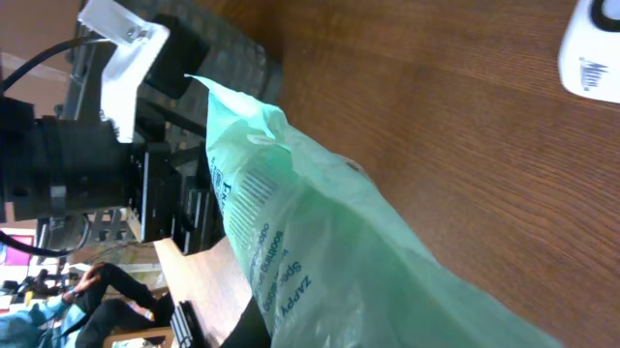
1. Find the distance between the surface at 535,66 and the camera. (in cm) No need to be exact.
It's roughly 27 cm from the lens.
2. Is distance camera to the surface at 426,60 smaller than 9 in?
no
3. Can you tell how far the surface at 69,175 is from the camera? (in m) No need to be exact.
I'd say 0.16 m.
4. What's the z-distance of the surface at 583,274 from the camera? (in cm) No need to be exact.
Close to 22 cm.
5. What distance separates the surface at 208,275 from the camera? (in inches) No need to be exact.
The depth is 25 in.
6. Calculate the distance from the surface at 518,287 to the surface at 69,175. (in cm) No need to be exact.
They're about 32 cm apart.
